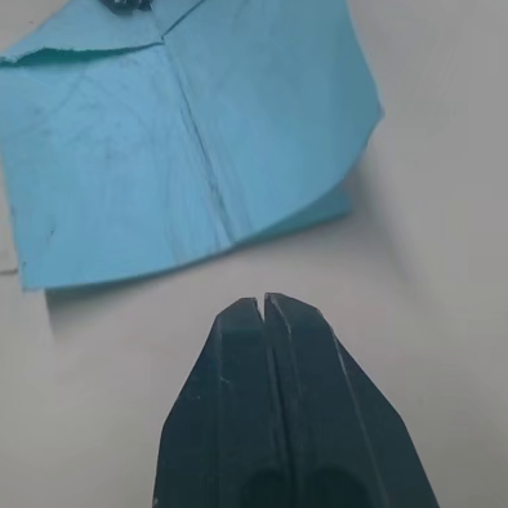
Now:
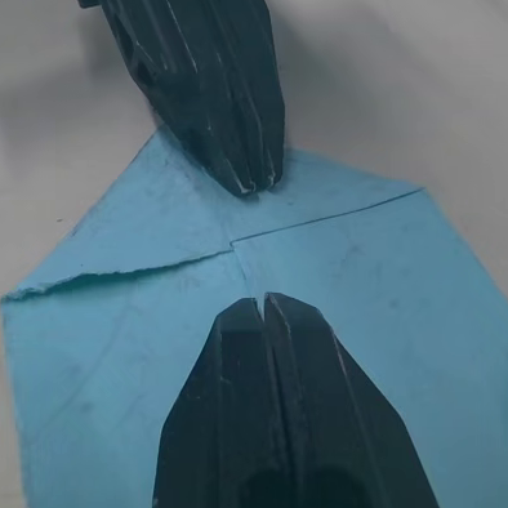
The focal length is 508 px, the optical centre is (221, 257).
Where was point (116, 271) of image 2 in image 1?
[71, 49]
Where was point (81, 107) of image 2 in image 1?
out of view
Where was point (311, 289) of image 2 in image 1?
[231, 63]
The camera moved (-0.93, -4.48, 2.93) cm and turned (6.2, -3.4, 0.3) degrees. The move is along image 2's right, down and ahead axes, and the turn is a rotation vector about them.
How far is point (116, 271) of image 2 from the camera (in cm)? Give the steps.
Same point in image 1: (71, 49)
Lens distortion: small
With the camera's turn undone = (71, 49) rotated by (-6.2, 3.4, -0.3) degrees = (107, 114)
Parallax in y = 114 − 271 = -157 px
Pixels from centre = 114 − 257 = -143 px
Depth = (focal length × move down − pixels from centre × move ahead) ÷ parallax = (508 × (-4.48) − (-143) × 2.93) ÷ (-157) = (-2275.84 − (-418.99)) ÷ (-157) = -1856.85 ÷ (-157) = 11.8 cm
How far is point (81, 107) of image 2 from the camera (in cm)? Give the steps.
Same point in image 1: out of view, so can't triangulate
Depth by eye ≈ 15.4 cm
